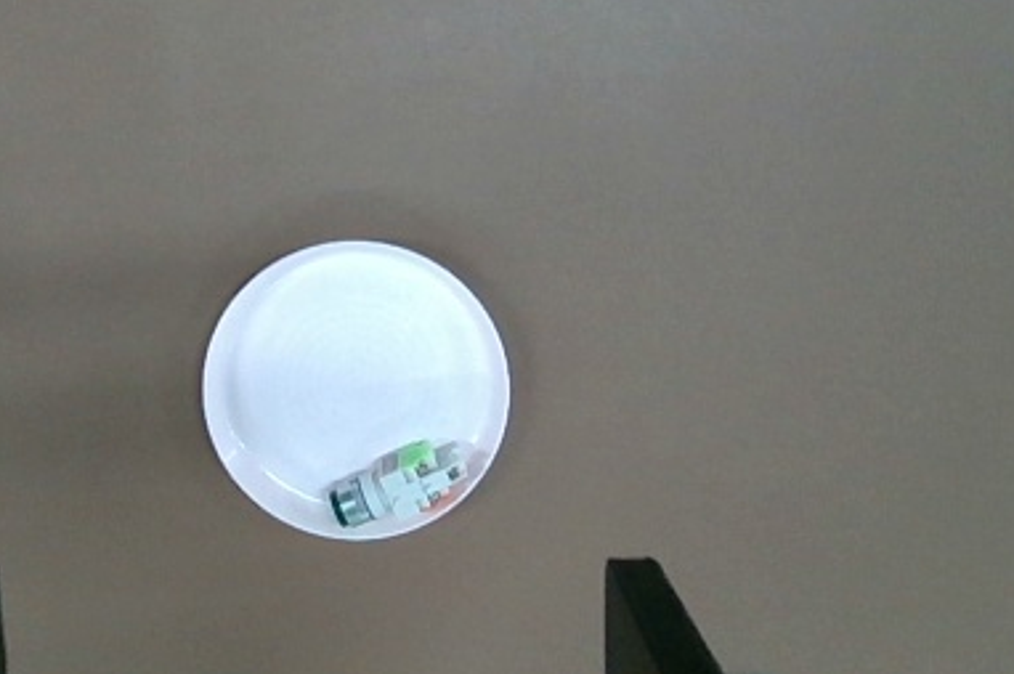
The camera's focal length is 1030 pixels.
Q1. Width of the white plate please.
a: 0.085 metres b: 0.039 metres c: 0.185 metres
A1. c

